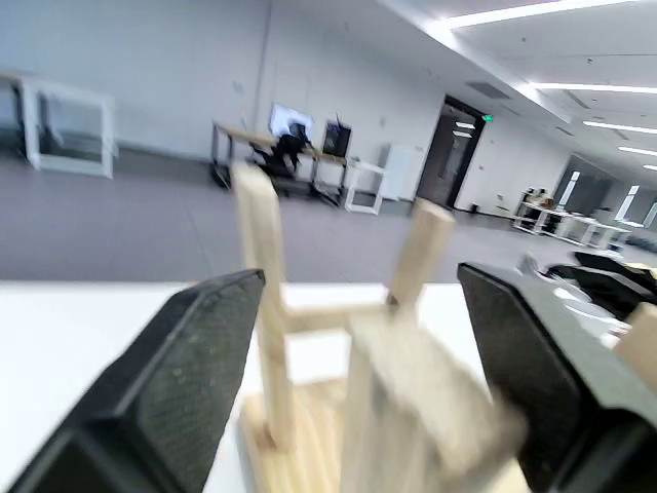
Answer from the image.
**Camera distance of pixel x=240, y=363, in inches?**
3.3 in

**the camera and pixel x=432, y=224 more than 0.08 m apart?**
yes

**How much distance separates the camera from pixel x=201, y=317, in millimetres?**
65 mm

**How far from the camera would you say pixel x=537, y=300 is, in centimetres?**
6.7 cm

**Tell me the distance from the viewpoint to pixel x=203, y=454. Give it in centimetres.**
6.5 cm

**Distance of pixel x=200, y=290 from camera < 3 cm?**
no

